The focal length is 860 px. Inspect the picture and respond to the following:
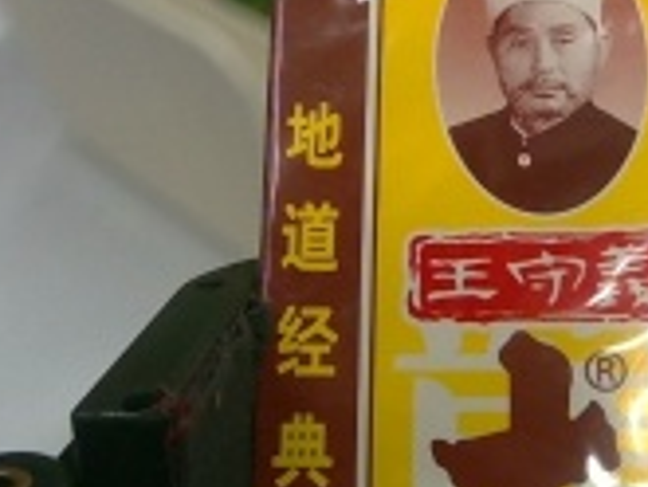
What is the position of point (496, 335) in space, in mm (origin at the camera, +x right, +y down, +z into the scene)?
(16, 9, 77)

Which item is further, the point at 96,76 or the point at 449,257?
the point at 96,76

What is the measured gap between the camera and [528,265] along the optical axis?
0.08 meters

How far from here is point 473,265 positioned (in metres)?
0.08

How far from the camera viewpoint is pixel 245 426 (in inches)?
3.06

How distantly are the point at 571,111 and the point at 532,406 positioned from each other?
0.03m

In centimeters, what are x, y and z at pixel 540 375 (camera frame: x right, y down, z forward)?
(2.0, 1.2, 7.5)

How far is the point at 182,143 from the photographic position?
8.85 inches

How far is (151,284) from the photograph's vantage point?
0.25 metres

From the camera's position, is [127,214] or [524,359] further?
[127,214]

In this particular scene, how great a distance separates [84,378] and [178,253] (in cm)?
4.7

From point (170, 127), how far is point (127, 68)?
0.056ft

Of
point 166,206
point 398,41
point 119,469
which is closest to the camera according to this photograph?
point 119,469

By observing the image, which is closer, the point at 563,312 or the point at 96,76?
the point at 563,312

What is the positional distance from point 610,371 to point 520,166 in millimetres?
21

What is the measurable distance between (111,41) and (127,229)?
74 millimetres

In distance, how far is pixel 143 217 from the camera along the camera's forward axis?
0.27m

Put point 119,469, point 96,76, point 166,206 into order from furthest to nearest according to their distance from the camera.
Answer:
point 166,206
point 96,76
point 119,469

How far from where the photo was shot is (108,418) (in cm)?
6.6

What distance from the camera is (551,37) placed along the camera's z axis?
0.274 ft

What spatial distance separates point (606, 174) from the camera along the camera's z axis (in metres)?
0.08

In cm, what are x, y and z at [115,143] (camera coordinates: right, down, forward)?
(-5.9, -2.9, 26.3)
